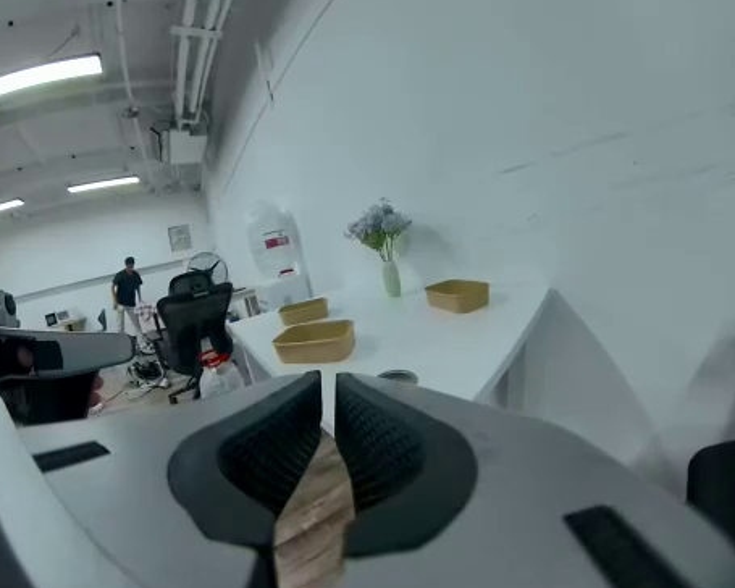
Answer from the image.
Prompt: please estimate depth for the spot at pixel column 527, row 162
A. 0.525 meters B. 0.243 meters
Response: A

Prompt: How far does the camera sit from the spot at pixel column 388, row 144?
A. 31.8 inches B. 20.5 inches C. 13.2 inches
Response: A

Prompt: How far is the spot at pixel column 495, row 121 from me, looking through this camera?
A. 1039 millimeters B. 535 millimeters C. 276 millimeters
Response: B

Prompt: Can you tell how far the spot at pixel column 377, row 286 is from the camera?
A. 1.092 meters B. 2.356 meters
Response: A

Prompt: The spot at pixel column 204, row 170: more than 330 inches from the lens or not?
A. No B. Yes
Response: A

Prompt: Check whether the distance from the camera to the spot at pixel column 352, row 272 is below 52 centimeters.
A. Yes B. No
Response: B

